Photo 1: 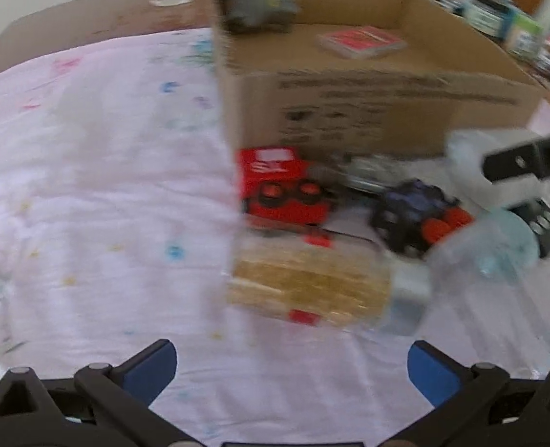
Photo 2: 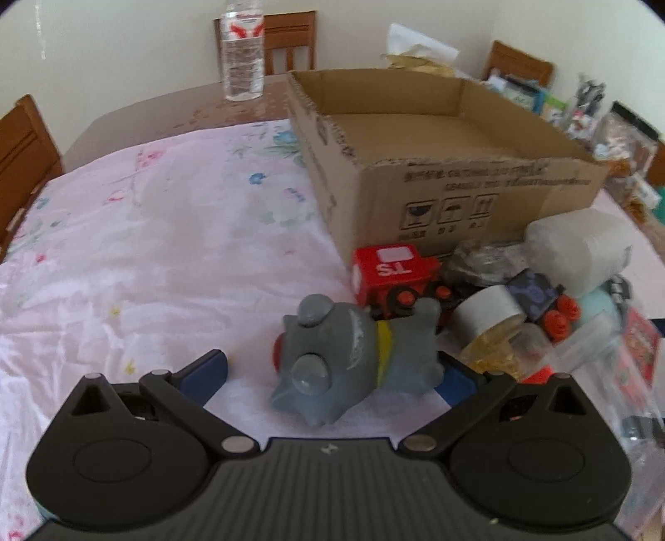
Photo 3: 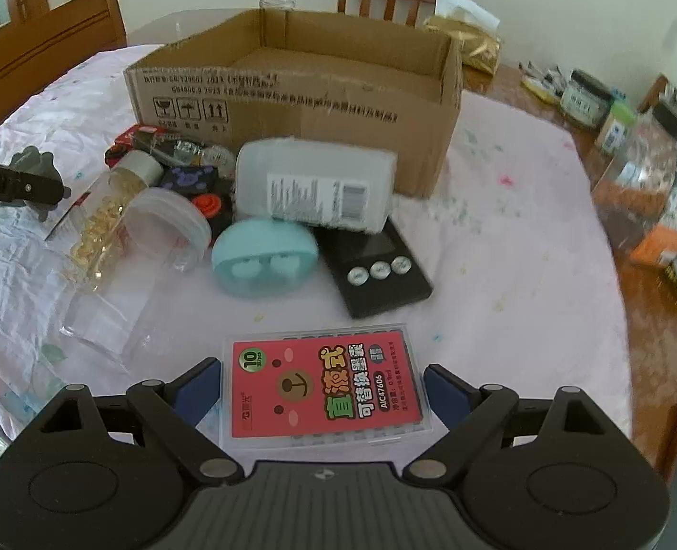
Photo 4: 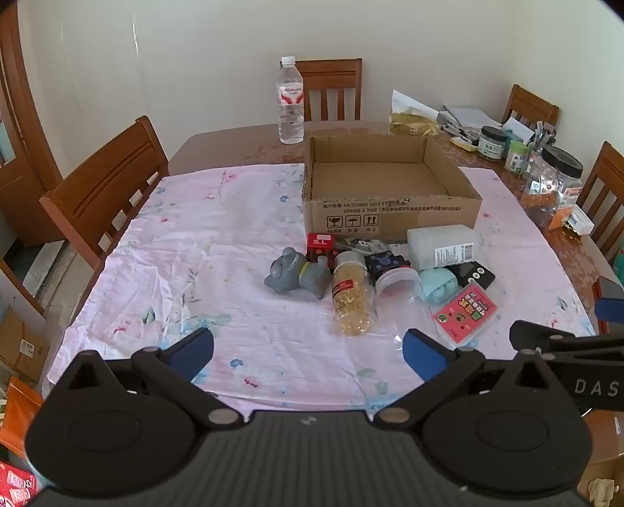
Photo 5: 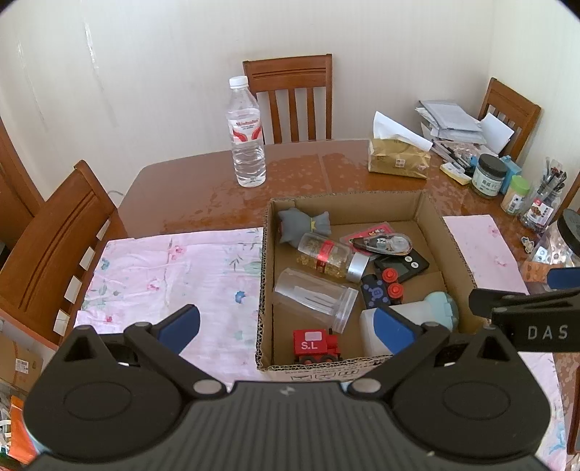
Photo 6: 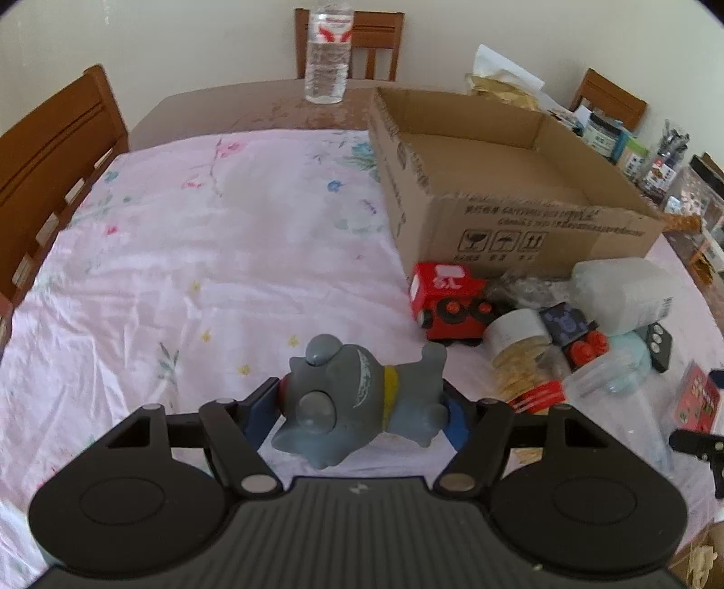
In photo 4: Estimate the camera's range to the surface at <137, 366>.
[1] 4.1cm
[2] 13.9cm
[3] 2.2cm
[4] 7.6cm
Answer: 4
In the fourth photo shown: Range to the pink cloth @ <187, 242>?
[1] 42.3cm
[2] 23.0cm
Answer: 1
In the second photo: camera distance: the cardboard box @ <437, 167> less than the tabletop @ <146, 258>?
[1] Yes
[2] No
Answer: 1
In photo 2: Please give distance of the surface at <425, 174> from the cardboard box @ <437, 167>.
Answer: 0.7cm
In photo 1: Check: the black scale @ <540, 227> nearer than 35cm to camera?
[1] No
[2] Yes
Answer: 2
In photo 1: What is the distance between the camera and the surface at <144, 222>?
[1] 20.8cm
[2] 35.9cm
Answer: 1
